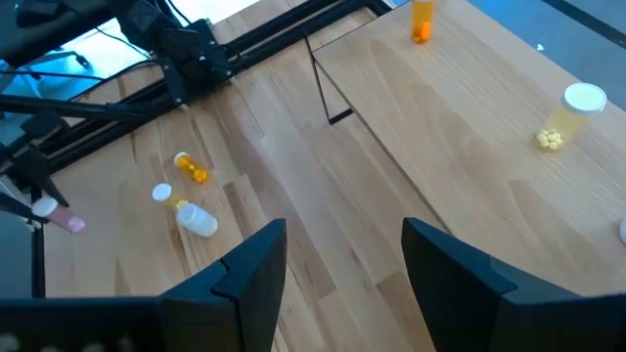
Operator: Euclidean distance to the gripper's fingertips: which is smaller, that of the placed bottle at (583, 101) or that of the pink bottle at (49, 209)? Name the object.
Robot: placed bottle
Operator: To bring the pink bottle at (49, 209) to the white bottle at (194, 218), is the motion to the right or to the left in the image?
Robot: right
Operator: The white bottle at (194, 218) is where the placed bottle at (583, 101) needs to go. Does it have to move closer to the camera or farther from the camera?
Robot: farther
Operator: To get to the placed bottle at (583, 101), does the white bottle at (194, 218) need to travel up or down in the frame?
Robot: up
